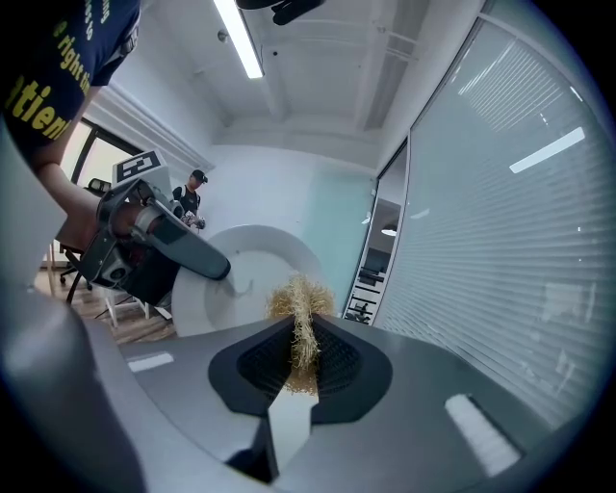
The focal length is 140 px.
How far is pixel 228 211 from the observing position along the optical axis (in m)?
2.12

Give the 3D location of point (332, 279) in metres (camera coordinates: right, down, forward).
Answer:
(0.335, 0.488, 1.884)

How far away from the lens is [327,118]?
7.084 ft

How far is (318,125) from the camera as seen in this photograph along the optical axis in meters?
2.17

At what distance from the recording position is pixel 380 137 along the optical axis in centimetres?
199.7

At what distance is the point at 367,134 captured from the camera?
2.08m

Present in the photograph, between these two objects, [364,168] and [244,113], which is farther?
[244,113]

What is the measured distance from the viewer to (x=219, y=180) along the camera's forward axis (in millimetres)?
2183

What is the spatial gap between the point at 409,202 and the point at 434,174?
272mm

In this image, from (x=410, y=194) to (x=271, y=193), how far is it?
1.76 metres

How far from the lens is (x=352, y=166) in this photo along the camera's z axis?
194.4 centimetres

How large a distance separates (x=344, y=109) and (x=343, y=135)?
0.49 meters

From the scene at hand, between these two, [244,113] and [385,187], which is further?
[244,113]

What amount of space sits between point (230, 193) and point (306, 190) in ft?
4.08

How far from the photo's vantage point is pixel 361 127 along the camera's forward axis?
206.0cm

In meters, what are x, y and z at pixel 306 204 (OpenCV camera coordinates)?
(-0.010, -0.533, 1.975)
